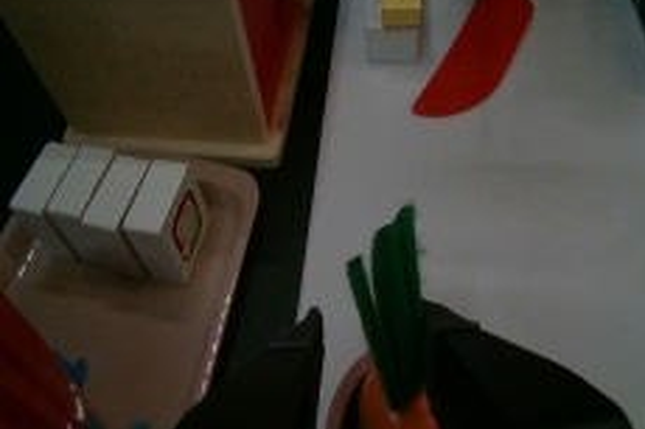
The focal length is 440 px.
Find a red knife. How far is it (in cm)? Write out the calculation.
Pixel: (483, 51)
Edges: (476, 2), (525, 29)
Apparent size = √((525 − 476)² + (29 − 2)²) = 56 px
Actual size ≈ 3.8 cm
Depth = focal length × actual size ÷ apparent size = 440 × 3.8 ÷ 56 = 29.9 cm
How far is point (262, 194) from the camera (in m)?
0.264
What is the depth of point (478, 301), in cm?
22.6
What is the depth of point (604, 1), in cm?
32.3
